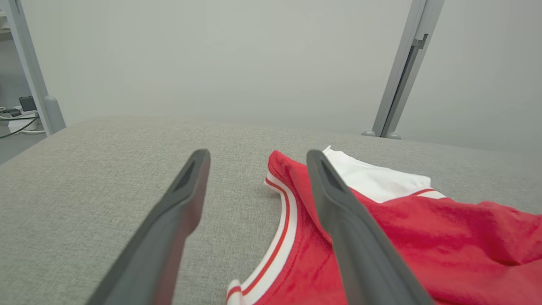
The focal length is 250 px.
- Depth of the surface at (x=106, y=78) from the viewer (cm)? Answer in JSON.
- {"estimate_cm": 71.7}
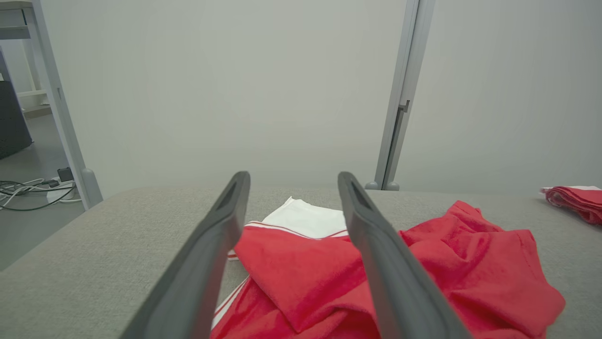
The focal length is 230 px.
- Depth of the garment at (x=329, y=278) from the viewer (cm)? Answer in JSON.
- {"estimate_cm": 21.0}
